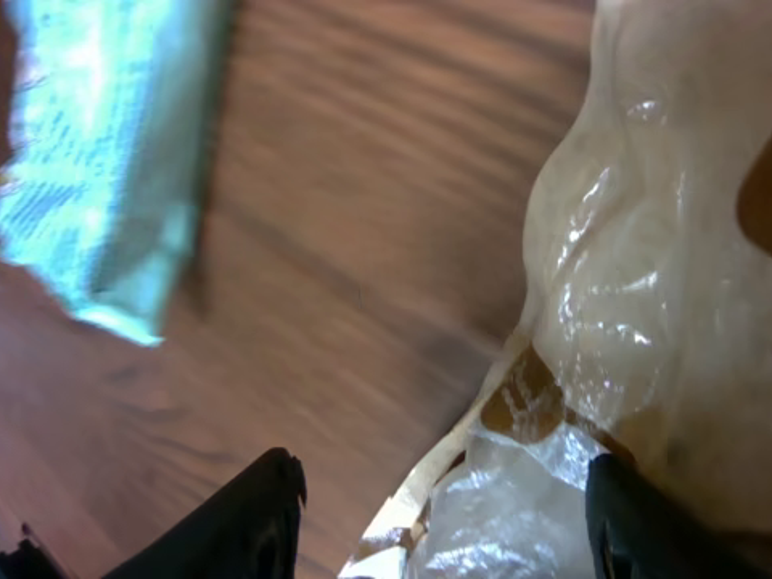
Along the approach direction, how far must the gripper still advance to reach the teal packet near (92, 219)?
2.5 inches
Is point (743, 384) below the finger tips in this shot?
no
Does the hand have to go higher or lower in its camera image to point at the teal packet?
up
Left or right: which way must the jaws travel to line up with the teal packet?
left
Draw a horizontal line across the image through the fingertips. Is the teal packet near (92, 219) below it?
no
